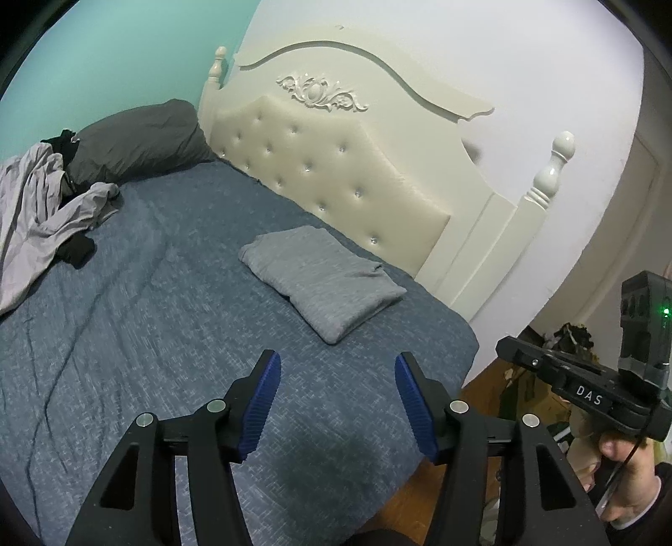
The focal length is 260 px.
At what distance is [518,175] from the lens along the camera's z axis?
496 mm

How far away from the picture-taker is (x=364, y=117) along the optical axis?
1.923ft

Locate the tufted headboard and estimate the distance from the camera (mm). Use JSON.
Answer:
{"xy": [336, 168], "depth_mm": 686}

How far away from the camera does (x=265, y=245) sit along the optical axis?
1.876ft

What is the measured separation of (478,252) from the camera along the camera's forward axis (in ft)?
1.86

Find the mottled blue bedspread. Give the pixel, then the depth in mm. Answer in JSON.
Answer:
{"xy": [168, 336], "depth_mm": 372}

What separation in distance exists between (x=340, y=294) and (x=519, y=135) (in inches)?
23.84

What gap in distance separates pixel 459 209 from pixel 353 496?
61.6 cm

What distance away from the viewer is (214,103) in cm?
87.1

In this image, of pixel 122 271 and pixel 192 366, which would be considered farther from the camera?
pixel 122 271

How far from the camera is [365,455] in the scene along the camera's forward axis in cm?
31.1

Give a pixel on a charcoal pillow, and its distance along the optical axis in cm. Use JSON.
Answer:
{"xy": [139, 141], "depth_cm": 59.8}

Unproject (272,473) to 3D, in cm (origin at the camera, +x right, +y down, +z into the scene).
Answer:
(-8.2, 24.1, 26.1)

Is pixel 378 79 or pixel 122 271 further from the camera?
pixel 378 79

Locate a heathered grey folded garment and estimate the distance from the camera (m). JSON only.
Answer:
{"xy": [324, 279], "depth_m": 0.513}

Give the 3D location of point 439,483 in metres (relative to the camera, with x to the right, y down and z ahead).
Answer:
(0.393, 0.749, 0.711)

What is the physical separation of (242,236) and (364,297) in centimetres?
36.6

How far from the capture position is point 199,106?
91.8cm

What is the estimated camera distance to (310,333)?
463mm

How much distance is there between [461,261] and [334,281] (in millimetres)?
338

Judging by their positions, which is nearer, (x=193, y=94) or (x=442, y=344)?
(x=442, y=344)
